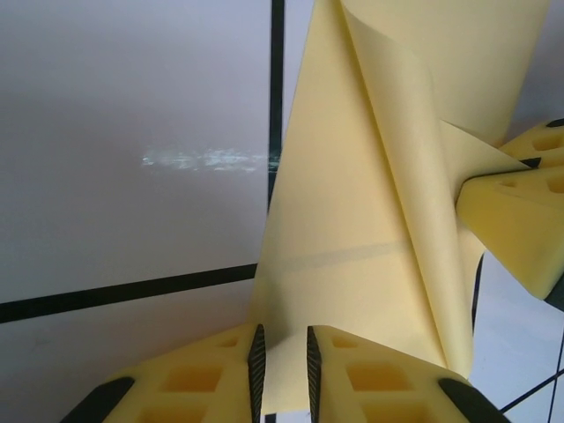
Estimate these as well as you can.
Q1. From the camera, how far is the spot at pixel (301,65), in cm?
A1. Around 8.9 cm.

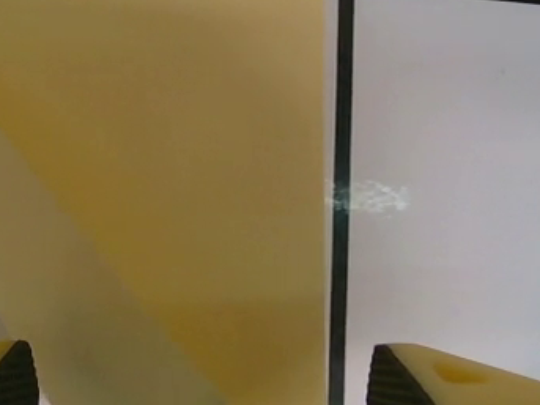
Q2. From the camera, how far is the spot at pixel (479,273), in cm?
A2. Around 15.2 cm.

